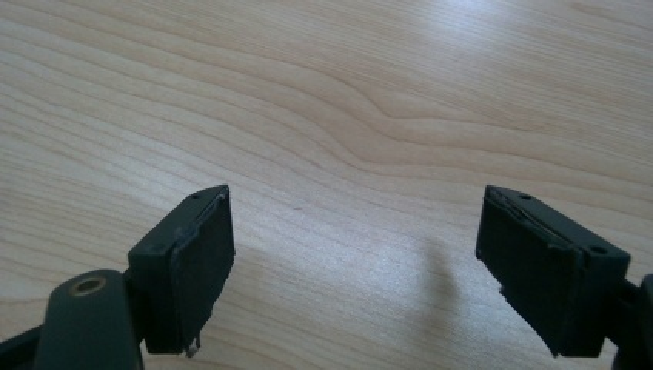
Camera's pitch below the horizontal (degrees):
65 deg
